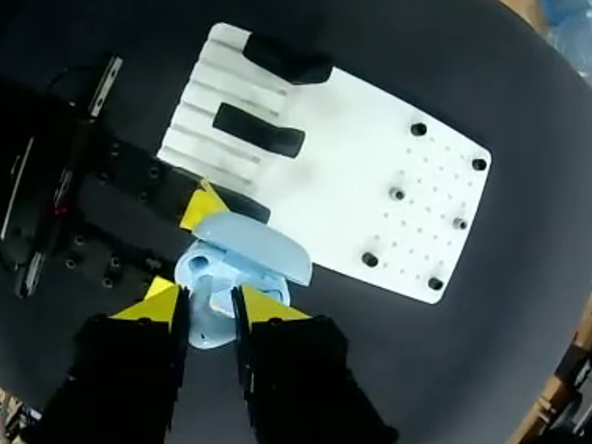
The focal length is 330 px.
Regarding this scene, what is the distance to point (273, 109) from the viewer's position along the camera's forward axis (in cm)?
25.7

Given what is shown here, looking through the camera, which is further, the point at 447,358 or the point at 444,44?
the point at 447,358

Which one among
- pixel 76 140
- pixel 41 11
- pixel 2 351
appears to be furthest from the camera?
pixel 2 351

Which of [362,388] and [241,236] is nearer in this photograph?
[241,236]

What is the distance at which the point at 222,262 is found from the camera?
0.428 ft

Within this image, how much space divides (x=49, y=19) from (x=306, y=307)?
14.63 inches

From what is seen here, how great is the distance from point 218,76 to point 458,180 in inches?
9.50

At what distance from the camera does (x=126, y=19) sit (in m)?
0.23

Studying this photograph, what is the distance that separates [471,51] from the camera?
28.6 cm

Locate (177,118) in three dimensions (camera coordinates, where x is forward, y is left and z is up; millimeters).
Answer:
(244, 94, 82)

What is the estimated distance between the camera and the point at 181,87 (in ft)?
0.81

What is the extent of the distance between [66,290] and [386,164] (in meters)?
0.32

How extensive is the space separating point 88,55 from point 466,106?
0.37 m

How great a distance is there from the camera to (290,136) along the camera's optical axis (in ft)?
0.76

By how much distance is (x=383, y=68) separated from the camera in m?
0.27

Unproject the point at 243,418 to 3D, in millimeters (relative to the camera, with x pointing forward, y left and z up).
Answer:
(309, 43, -212)

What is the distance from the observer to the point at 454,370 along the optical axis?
0.34 m

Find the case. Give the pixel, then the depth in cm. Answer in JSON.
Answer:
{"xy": [246, 252], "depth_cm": 11.9}
